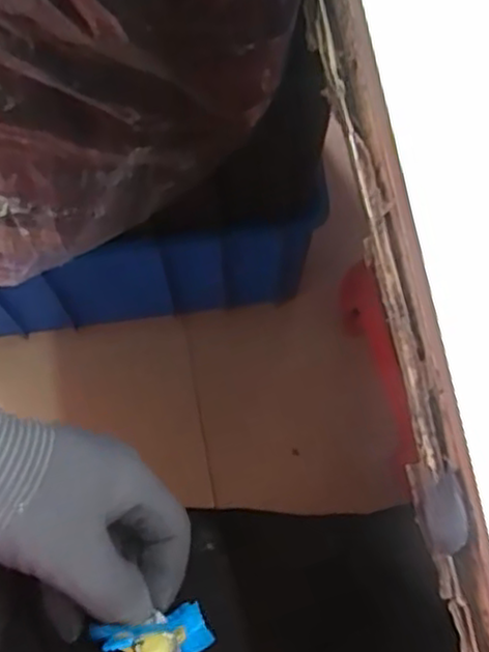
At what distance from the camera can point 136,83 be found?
45.7 cm

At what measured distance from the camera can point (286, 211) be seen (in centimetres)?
77.1

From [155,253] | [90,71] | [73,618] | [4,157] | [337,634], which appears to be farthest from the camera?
[155,253]

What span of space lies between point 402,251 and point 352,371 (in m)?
0.716

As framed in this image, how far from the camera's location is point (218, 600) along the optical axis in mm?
351

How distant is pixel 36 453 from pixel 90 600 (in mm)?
62

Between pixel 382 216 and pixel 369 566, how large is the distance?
248 millimetres

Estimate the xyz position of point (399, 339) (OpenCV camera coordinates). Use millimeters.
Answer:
(46, 4, 213)

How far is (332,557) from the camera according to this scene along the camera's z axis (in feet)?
1.329

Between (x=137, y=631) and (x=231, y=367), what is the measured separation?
674 mm

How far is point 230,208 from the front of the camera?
29.47 inches

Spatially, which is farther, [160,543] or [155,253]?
[155,253]

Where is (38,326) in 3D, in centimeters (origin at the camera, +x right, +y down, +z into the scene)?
(-26.6, 0.1, 93.0)

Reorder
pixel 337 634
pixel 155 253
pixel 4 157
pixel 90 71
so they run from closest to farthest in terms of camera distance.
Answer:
pixel 337 634
pixel 90 71
pixel 4 157
pixel 155 253

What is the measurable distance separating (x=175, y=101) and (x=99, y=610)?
1.080 ft

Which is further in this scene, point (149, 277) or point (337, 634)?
point (149, 277)

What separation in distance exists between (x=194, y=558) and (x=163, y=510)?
65 millimetres

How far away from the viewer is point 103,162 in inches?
21.25

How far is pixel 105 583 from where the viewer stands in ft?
0.899

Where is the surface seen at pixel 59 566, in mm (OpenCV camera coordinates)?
(-72, 93, 267)

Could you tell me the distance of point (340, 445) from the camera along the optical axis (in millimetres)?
924

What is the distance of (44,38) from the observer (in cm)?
41.5

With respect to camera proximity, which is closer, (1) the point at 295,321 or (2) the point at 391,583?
(2) the point at 391,583
